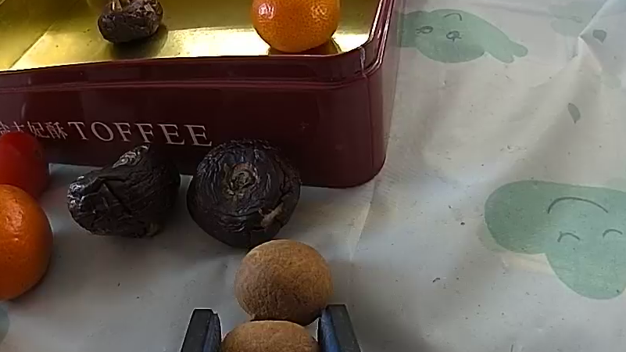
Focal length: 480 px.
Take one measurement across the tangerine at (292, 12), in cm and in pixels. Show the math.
Real size ≈ 4.1 cm
Opposite edges: (250, 12), (341, 12)
Size in the image = 341 − 250 = 91 px
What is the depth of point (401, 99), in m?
0.182
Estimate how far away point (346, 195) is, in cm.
15.7
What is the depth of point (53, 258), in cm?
16.3
